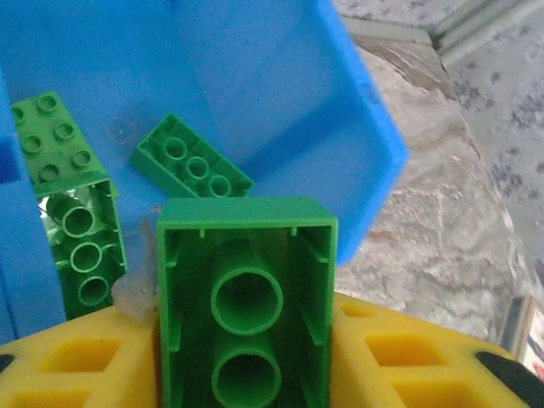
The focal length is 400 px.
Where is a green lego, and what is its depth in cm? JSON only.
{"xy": [247, 262], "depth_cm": 7.2}
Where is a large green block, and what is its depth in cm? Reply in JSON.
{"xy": [74, 191], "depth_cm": 16.9}
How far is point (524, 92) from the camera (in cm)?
44.1
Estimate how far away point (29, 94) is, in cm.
21.3
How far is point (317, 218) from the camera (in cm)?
7.1
